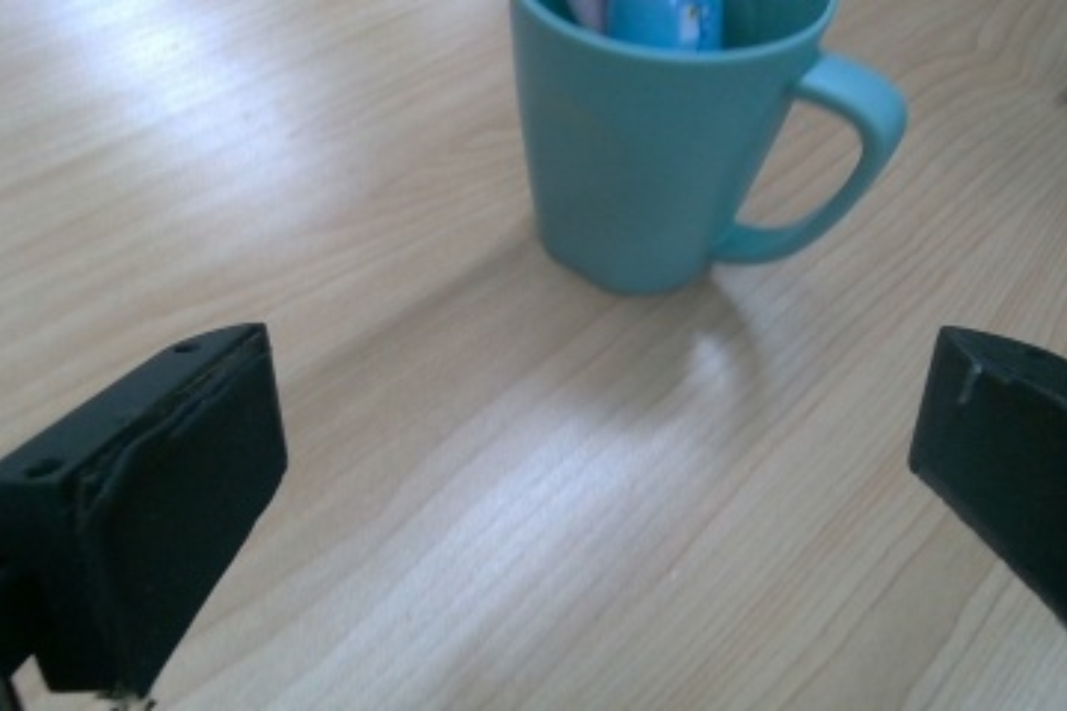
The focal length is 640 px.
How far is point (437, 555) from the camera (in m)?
0.18
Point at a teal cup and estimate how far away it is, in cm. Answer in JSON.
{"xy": [650, 122], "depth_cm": 16.5}
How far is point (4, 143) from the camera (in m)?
0.27
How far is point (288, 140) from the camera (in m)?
0.28
